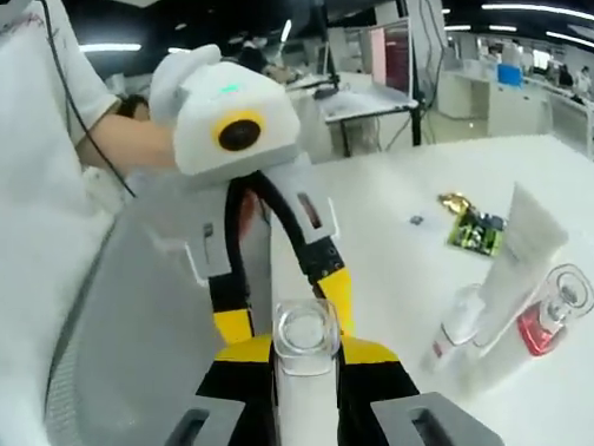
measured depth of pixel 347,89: 87 centimeters
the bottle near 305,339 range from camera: 10 centimeters
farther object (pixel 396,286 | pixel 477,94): pixel 477,94
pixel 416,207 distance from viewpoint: 43 centimeters
